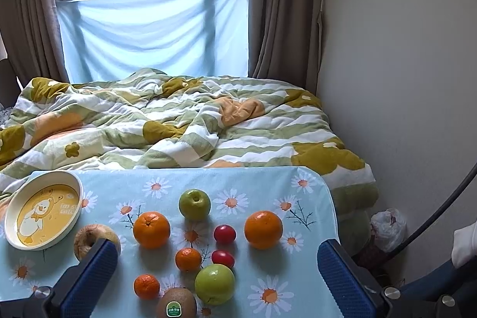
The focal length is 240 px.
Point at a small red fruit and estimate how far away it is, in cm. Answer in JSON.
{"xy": [225, 258], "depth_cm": 31.7}
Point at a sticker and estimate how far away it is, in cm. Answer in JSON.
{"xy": [173, 309], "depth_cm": 25.3}
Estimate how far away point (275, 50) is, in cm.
127.4
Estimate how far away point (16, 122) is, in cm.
85.9
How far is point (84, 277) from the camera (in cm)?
7.9
